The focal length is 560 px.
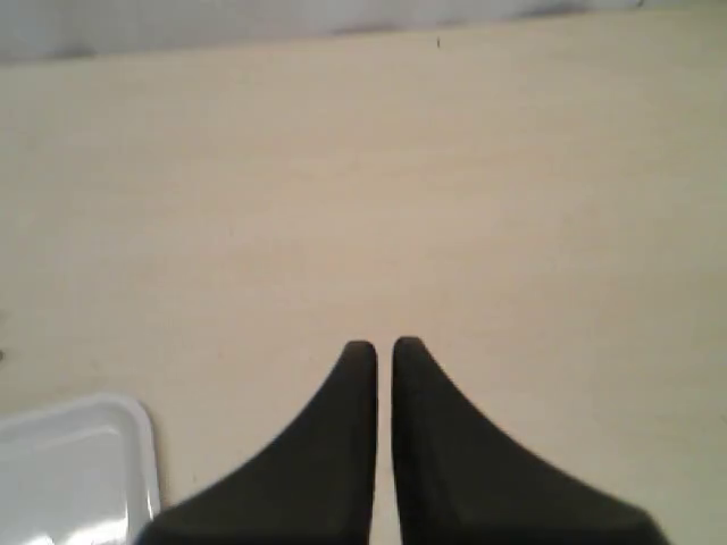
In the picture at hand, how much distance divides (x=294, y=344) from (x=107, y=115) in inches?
10.04

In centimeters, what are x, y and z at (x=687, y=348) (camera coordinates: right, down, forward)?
(20.1, 6.2, 34.9)

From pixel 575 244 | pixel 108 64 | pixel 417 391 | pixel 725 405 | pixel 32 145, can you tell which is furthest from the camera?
pixel 108 64

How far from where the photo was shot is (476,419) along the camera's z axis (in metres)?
0.082

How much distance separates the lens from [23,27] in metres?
0.457

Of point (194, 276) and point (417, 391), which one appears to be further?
point (194, 276)

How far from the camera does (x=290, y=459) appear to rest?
0.071 metres

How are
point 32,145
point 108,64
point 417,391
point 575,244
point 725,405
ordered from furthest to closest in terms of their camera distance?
point 108,64 > point 32,145 > point 575,244 > point 725,405 > point 417,391

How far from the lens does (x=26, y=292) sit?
0.367 m

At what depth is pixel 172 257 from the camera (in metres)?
0.382

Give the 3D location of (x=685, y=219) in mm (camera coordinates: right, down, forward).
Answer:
(229, -20, 400)

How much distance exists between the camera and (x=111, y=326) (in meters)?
0.354

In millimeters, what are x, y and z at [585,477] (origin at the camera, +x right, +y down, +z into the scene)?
(122, 125, 308)

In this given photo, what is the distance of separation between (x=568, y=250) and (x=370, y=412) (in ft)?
1.084

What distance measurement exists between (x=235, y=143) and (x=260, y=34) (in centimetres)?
12.3

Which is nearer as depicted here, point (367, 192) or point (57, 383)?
point (57, 383)

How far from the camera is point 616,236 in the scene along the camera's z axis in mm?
392

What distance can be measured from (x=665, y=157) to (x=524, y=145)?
0.347 feet

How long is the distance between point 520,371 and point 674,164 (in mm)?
215

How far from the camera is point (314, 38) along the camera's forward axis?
0.504 meters

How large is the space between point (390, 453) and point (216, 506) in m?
0.274

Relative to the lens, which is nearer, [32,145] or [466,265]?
[466,265]

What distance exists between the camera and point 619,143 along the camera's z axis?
17.25 inches
